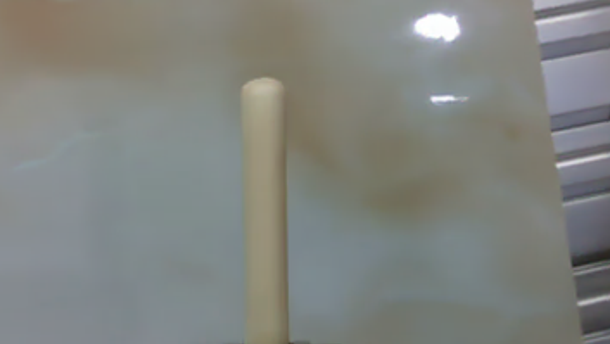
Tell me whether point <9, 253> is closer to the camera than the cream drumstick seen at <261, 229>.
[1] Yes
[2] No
[2]
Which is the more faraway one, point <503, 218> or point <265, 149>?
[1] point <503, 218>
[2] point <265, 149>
[1]
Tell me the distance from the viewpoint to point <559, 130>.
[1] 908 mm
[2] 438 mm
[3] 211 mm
[2]
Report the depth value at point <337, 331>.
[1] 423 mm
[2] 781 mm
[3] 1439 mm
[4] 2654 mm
[1]
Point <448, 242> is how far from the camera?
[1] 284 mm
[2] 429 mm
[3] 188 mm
[2]
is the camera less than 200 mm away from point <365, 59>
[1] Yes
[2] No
[2]
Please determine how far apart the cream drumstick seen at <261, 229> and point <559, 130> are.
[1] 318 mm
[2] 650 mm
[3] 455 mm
[1]
